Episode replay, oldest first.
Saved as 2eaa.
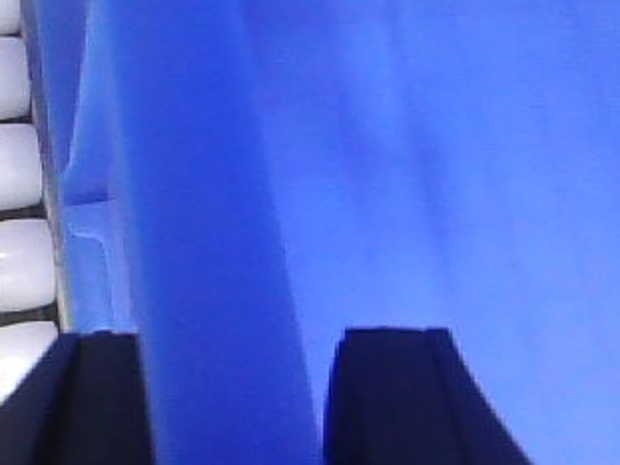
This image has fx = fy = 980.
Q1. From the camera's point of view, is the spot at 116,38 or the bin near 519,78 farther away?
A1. the bin near 519,78

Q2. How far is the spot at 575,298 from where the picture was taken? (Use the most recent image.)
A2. 289 mm

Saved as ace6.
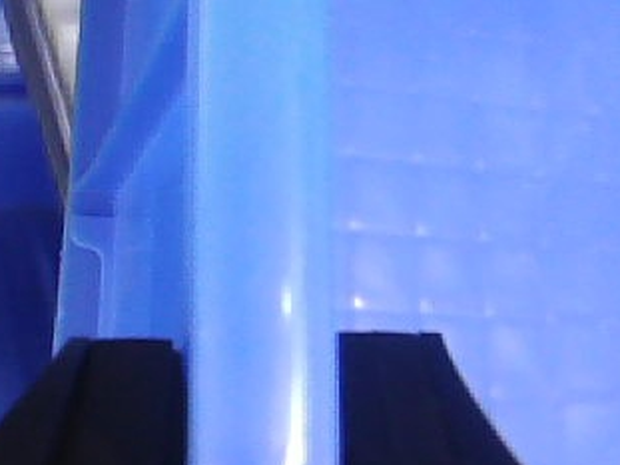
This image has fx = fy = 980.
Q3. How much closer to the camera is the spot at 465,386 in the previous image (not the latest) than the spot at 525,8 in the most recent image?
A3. 220 mm

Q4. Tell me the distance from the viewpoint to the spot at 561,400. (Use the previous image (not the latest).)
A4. 285 mm

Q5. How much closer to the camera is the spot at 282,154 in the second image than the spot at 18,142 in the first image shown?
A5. 230 mm

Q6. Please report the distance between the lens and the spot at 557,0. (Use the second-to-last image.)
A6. 300 mm

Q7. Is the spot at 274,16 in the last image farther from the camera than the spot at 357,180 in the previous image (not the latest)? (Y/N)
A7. N

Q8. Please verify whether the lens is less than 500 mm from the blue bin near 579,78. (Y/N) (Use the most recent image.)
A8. Y

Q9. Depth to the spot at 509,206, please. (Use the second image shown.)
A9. 302 mm

